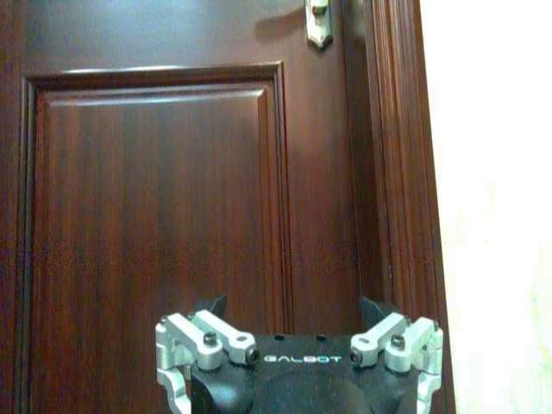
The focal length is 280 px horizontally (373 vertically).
The point at 529,337 or the point at 92,247: which one is farther away from the camera? Answer in a sentence.
I'd go with the point at 92,247.

Find the distance between the point at 75,266 and the camera. Measure in centimeters. Tell me briefly.
Close to 44.4 centimeters.

Camera-to-point at 331,306 range? Measure in centimeters. Tell me briefly.
Roughly 45.4 centimeters from the viewpoint.

